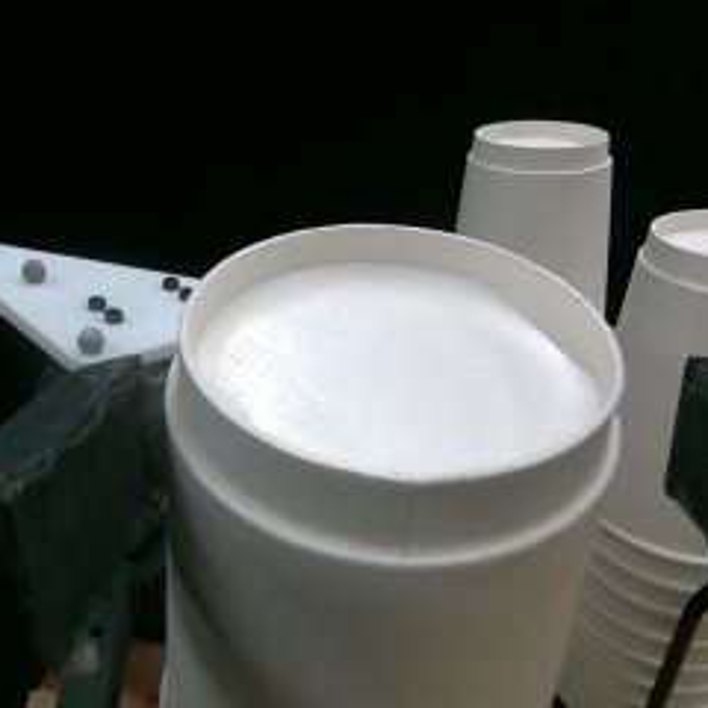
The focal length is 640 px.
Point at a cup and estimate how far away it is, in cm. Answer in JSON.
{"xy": [535, 196], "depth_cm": 27.1}
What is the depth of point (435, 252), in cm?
12.1
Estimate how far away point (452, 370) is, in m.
0.092
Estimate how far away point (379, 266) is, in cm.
11.4
